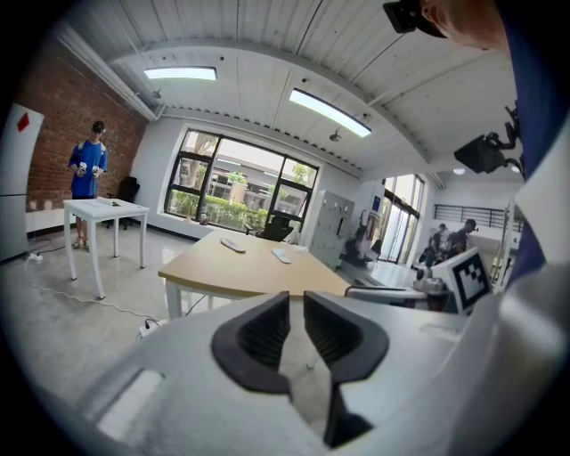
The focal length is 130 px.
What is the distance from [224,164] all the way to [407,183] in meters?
6.49

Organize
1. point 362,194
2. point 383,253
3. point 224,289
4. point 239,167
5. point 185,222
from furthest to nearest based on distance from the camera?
point 383,253
point 362,194
point 239,167
point 185,222
point 224,289

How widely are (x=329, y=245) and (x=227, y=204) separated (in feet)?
8.34

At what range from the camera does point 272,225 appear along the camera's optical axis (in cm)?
179.6

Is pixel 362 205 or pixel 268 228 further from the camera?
pixel 362 205

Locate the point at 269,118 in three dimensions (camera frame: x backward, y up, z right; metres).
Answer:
(-2.149, 2.062, -0.408)

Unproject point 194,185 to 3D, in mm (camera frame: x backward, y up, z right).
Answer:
(-2639, 914, -2219)

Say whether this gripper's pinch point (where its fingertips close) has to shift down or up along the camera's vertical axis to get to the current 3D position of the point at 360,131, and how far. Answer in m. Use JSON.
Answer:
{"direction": "up", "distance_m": 1.313}

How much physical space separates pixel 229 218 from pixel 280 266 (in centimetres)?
266.3

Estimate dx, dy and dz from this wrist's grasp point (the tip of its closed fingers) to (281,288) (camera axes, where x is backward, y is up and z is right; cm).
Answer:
(-45.8, -23.1, -4.7)

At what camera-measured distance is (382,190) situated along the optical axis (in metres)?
3.66

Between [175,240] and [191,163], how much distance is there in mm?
1791

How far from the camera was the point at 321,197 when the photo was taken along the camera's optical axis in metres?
2.80

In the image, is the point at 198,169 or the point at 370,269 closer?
the point at 198,169

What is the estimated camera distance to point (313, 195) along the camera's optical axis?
3232mm

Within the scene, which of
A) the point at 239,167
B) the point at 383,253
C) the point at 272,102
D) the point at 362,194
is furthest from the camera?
the point at 383,253

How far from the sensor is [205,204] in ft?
9.21

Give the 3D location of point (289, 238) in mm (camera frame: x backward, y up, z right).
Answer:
(-3206, -316, -39)

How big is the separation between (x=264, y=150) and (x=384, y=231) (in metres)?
4.66

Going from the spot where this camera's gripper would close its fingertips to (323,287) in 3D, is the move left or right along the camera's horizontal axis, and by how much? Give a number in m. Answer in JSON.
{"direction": "right", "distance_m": 0.170}

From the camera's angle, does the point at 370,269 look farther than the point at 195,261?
Yes

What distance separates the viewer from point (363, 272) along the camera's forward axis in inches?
109.26

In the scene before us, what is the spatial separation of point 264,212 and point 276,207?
0.30 metres

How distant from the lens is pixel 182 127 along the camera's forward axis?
2082 millimetres

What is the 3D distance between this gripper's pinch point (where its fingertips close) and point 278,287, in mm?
516

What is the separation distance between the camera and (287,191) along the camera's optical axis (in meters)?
3.25

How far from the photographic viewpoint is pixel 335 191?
3.25 meters
